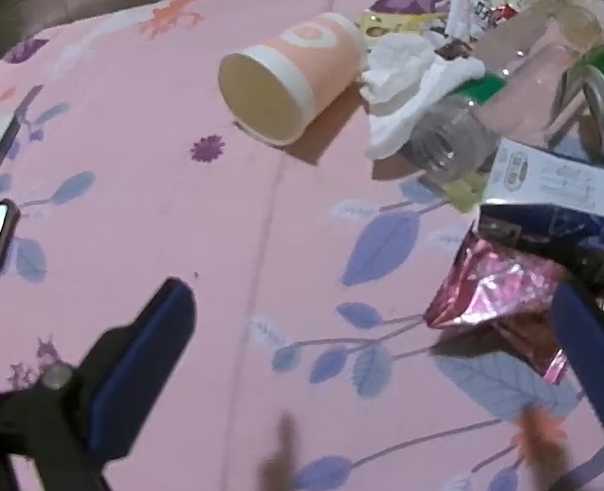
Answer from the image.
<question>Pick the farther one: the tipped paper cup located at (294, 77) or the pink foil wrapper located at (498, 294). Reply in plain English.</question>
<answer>The tipped paper cup is more distant.</answer>
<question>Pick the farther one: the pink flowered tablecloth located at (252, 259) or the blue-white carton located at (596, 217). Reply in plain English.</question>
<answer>The pink flowered tablecloth is more distant.</answer>
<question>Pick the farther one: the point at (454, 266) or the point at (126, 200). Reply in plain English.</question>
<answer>The point at (126, 200) is more distant.</answer>
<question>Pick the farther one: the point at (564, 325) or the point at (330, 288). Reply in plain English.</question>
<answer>The point at (330, 288) is more distant.</answer>
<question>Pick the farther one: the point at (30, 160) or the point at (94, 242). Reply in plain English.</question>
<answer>The point at (30, 160) is more distant.</answer>
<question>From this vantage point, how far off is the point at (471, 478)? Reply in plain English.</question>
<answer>Approximately 0.151 m.</answer>
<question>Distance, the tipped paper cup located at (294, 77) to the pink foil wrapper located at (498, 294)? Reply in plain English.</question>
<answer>About 0.155 m apart.</answer>
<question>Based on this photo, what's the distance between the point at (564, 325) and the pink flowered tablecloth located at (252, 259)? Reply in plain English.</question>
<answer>About 0.164 m apart.</answer>
